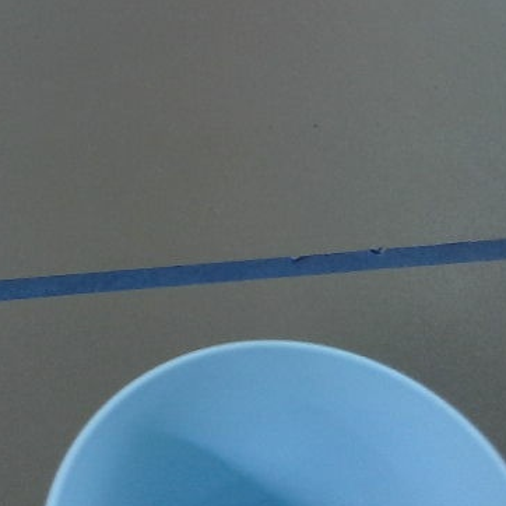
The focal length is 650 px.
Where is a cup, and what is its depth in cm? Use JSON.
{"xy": [294, 470], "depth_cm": 16.6}
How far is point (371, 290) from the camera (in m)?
0.241
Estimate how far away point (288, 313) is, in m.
0.234
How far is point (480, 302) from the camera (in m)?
0.236
